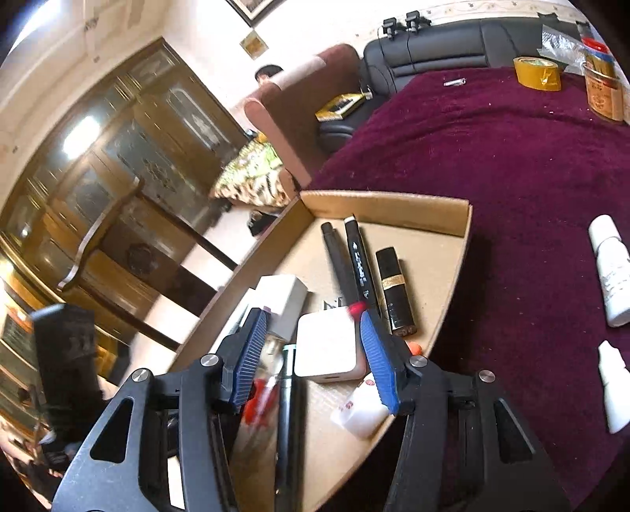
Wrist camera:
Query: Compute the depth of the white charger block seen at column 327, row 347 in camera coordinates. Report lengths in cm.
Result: 15.4 cm
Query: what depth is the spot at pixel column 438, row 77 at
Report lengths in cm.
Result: 41.7 cm
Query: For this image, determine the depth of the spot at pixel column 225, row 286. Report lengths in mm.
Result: 250 mm
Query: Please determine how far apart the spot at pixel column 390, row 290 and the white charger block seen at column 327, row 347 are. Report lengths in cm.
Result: 6.0 cm
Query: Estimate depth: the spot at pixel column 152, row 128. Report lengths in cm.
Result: 215.5 cm
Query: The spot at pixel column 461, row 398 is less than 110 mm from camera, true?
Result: Yes
